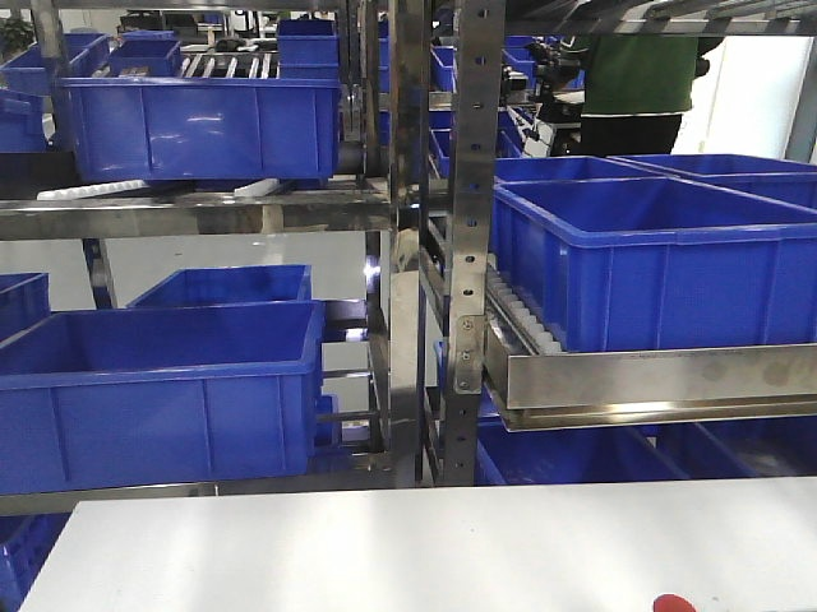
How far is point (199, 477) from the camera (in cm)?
89.1
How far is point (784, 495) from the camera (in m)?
0.784
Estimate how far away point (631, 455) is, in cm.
134.0
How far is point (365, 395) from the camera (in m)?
2.183
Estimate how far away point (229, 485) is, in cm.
117.3
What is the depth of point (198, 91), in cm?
109.4
